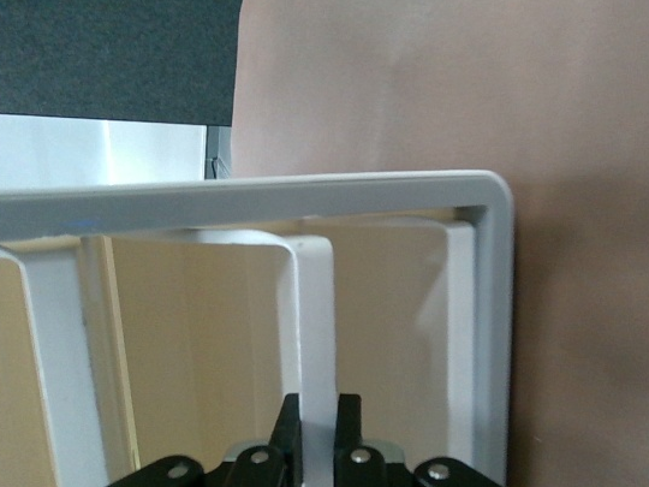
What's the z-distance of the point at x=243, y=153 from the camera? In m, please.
Its depth is about 0.550m.
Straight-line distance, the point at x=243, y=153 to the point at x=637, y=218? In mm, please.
Somewhere around 462mm.
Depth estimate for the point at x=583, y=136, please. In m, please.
I'd say 0.156m.
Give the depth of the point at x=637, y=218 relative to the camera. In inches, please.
It's about 5.5in away.
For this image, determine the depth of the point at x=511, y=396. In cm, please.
Its depth is about 19.2cm.
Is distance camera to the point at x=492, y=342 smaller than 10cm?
Nope.
